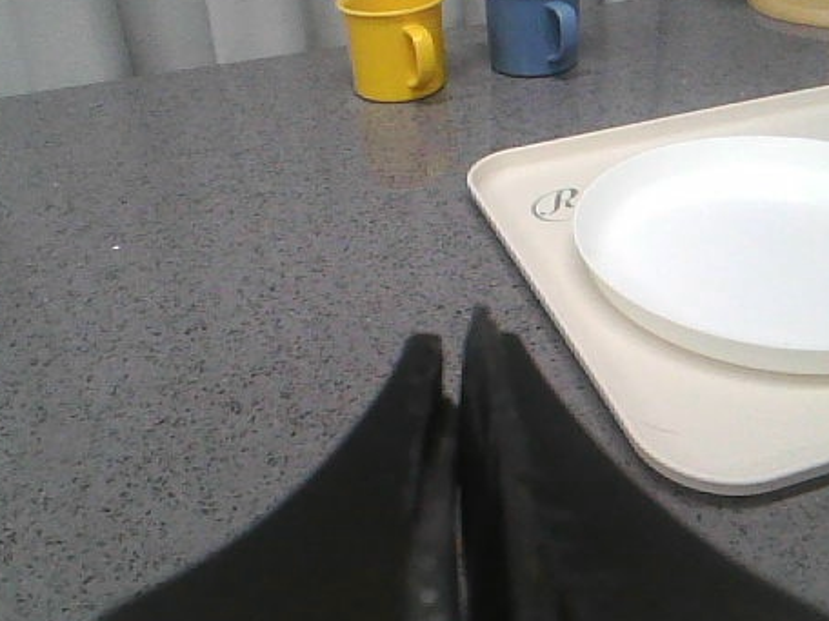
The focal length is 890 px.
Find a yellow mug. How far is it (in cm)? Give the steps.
Position in the image: (391, 17)
Endpoints: (349, 41), (442, 41)
Apparent size = 442 - 349 = 93 px
True size ~ 6.6 cm
Distance from the camera = focal length * true size / apparent size = 890 * 6.6 / 93 = 63.2 cm
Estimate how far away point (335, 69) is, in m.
0.711
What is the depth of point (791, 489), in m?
0.300
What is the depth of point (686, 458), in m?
0.314
